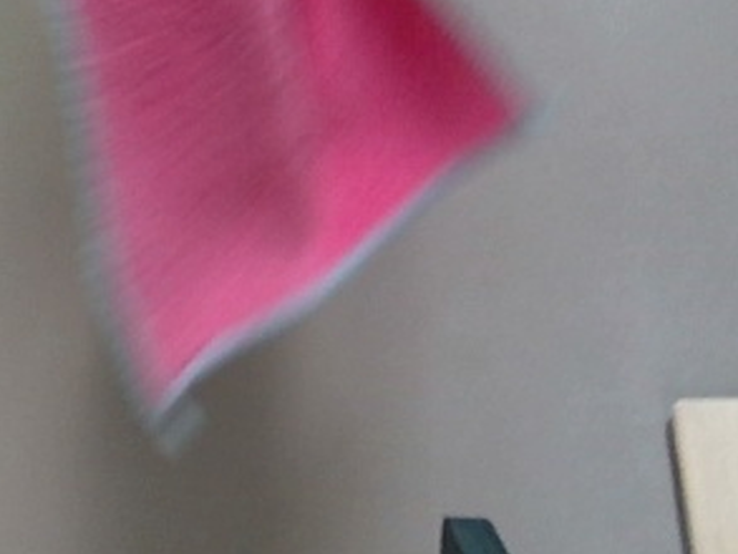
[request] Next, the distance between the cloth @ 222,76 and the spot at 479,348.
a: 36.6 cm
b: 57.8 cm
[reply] a
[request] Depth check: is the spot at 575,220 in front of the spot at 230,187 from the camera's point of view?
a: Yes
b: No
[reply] b
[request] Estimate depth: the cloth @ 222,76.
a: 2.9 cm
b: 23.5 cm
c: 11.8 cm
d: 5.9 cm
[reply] b
